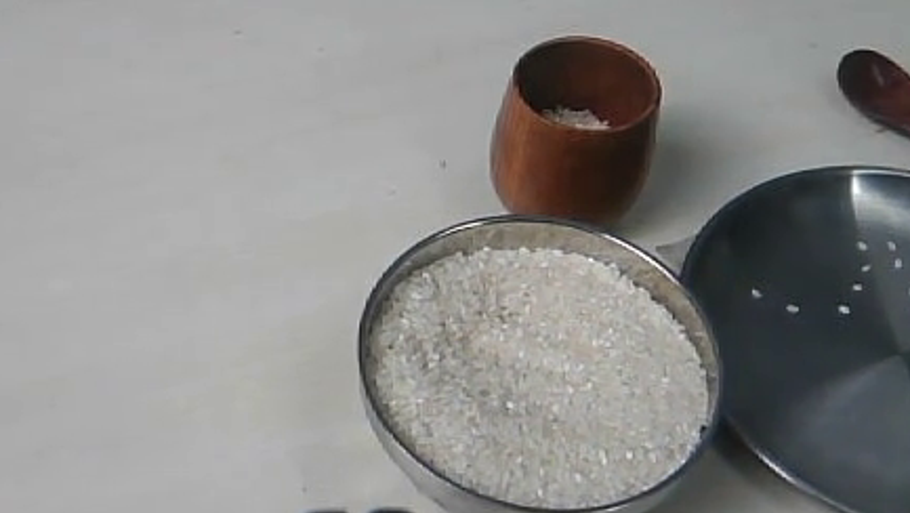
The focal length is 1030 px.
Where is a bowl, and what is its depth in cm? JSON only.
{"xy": [509, 230], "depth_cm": 44.0}
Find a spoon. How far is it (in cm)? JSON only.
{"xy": [883, 93], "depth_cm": 57.2}
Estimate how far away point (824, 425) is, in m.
0.440
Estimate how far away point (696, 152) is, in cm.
55.4
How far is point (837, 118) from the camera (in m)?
0.570
